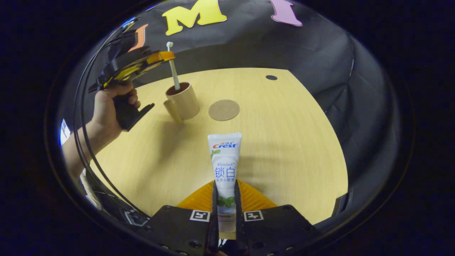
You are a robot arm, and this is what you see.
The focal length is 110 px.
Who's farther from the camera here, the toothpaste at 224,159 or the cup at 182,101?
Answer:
the cup
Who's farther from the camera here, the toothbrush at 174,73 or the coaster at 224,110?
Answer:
the coaster
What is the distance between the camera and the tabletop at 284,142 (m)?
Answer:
0.251 meters
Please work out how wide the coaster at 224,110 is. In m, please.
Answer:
0.093 meters
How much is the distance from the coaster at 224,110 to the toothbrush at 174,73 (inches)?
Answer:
7.4 inches
